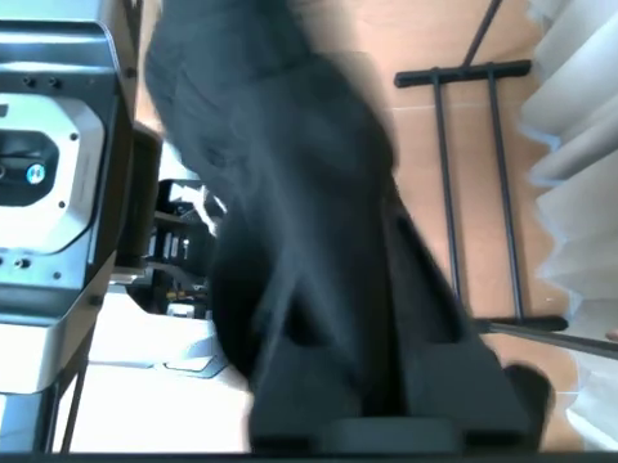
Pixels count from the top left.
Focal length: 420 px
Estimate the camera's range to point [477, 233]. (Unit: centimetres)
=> Close to 119.9cm.
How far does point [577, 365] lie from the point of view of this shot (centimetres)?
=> Somewhere near 111.0cm.
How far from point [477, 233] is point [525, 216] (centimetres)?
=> Straight line: 15.4cm.
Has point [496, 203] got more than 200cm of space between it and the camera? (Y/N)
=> N.
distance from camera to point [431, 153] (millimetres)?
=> The depth is 1258mm.
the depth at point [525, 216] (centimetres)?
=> 119.4cm, roughly.
